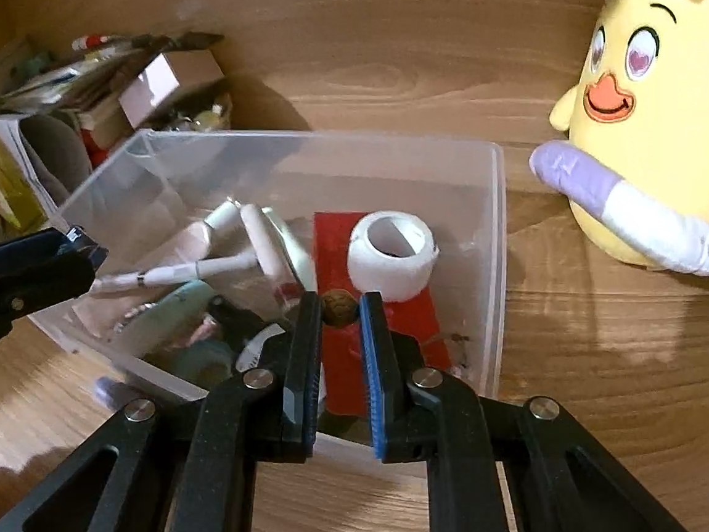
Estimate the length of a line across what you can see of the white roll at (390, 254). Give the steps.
True span ~ 3.8 cm
Edges: (350, 239), (431, 270)
Span in the image = sqrt((431 - 350)**2 + (270 - 239)**2) = 87 px
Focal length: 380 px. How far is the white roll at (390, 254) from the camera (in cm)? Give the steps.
Distance from the camera = focal length * true span / span in the image = 380 * 3.8 / 87 = 16.6 cm
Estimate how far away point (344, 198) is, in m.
0.24
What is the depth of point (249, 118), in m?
0.37
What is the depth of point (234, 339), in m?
0.18
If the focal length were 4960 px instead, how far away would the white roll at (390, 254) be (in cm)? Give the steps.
Distance from the camera = focal length * true span / span in the image = 4960 * 3.8 / 87 = 216.6 cm
